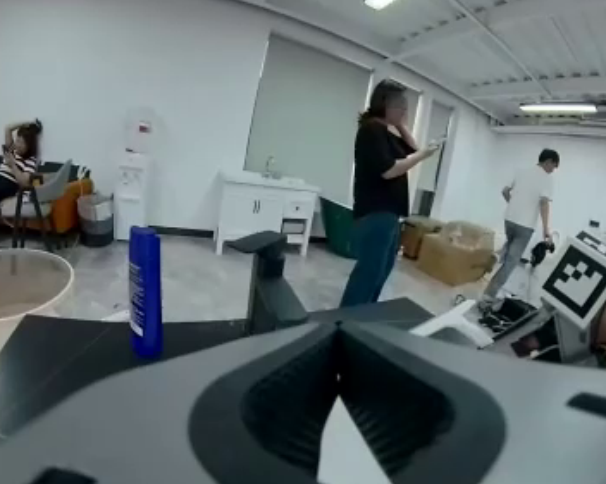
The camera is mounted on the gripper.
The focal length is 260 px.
Prompt: Which sits further from the lens, the spot at pixel x=309, y=131 or the spot at pixel x=472, y=257?
Response: The spot at pixel x=309, y=131, by depth.

Prompt: Which has the larger depth value, the spot at pixel x=185, y=269 or the spot at pixel x=315, y=245?
Response: The spot at pixel x=315, y=245 is further away.

Prompt: What is the depth value of the spot at pixel x=441, y=162?
Response: 407 centimeters.

Prompt: Please report the distance between the lens and the spot at pixel x=240, y=114.
Response: Looks like 262 centimeters.

Prompt: Give the depth of the spot at pixel x=470, y=0 relative to the camera.
Response: 143 centimeters.

